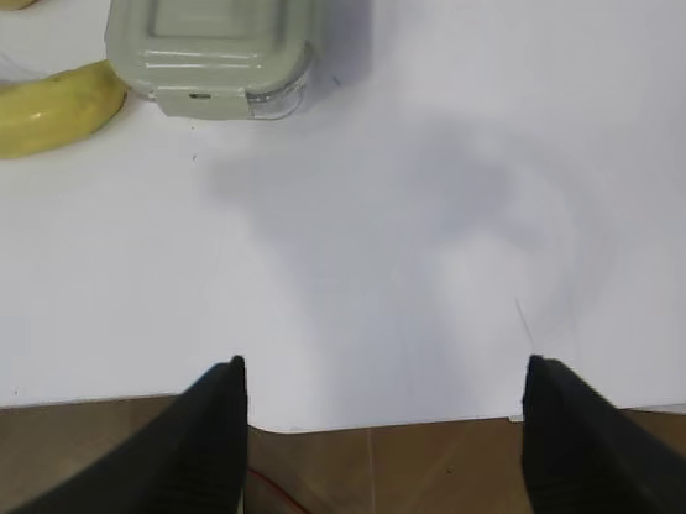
Prompt: Would a gripper nudging the banana seen at (52, 105) straight to the image's vertical midline push it left or right? Format: JSON
Response: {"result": "right"}

Prompt: Which side of the frame, right or left, holds the lunch box seen at (214, 51)? Format: JSON
Response: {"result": "left"}

Prompt: Sliding the lunch box seen at (214, 51) straight sideways out of the frame, which way is the longer trip, right or left? Format: JSON
Response: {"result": "right"}

